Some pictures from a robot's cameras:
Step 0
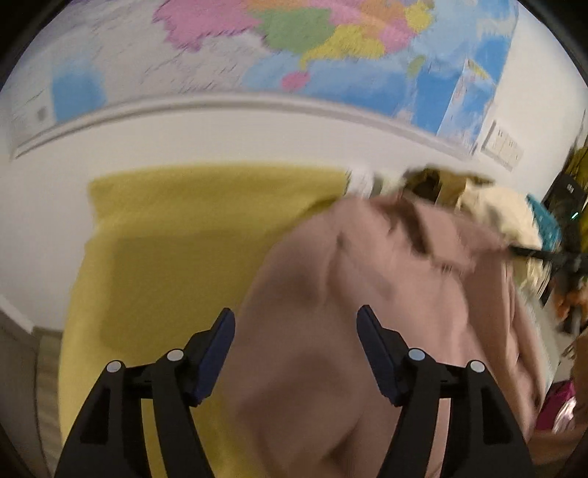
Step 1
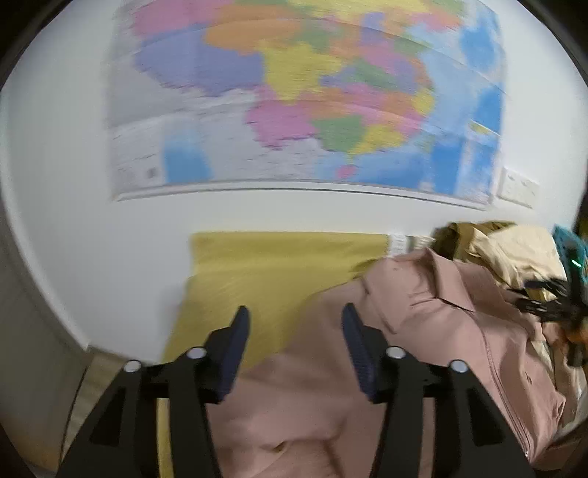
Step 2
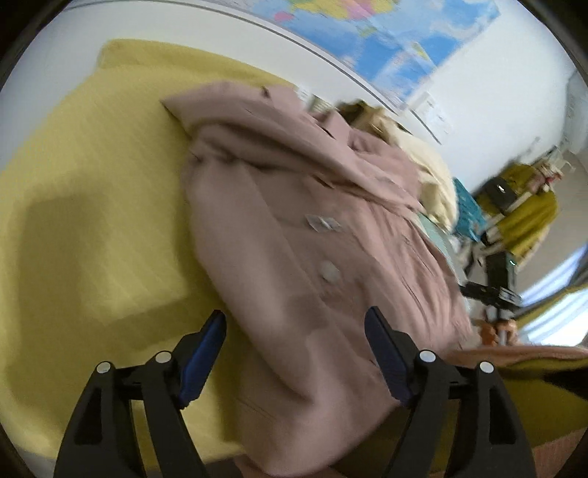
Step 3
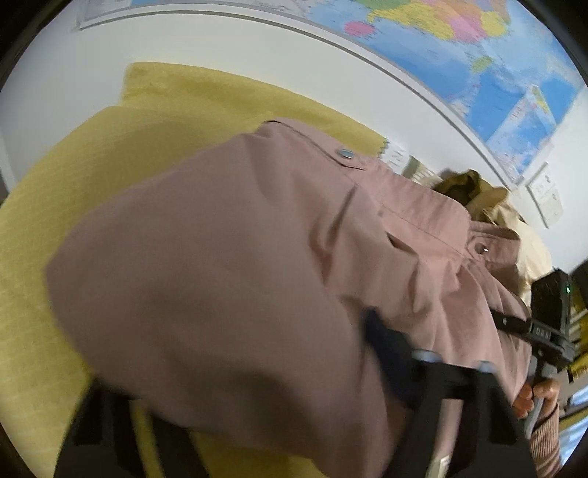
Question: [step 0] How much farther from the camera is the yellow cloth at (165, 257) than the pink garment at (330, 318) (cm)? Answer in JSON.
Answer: {"estimate_cm": 3.7}

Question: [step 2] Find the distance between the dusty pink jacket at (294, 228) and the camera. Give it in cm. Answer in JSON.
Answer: {"estimate_cm": 19.8}

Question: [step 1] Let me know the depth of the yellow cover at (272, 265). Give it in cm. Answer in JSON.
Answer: {"estimate_cm": 42.4}

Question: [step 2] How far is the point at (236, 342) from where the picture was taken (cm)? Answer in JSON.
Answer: {"estimate_cm": 14.6}

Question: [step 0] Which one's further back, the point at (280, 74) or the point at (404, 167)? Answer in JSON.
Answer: {"estimate": "point at (404, 167)"}

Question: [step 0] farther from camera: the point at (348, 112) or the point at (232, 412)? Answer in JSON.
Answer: {"estimate": "point at (348, 112)"}

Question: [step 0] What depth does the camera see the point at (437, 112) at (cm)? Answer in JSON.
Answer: {"estimate_cm": 27.6}

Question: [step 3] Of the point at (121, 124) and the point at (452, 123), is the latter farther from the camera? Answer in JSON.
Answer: {"estimate": true}

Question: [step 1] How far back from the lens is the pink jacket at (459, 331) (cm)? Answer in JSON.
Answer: {"estimate_cm": 25.0}

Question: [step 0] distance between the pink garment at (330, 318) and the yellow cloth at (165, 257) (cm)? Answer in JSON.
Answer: {"estimate_cm": 18.1}

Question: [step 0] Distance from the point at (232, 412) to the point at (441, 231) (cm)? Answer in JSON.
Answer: {"estimate_cm": 32.6}

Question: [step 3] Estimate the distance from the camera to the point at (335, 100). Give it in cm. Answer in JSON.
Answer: {"estimate_cm": 26.8}

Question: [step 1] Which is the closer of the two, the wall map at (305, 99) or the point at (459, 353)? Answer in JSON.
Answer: {"estimate": "point at (459, 353)"}

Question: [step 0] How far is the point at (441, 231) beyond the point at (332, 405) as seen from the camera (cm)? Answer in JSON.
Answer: {"estimate_cm": 13.8}

